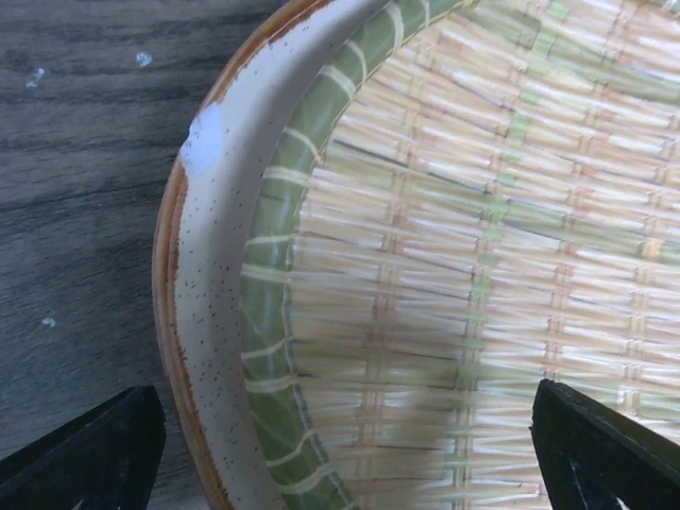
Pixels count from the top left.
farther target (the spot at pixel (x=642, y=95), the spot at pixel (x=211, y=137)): The spot at pixel (x=642, y=95).
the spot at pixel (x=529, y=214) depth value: 11.6cm.
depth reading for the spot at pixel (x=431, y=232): 10.7cm.
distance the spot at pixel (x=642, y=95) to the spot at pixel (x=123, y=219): 14.8cm.
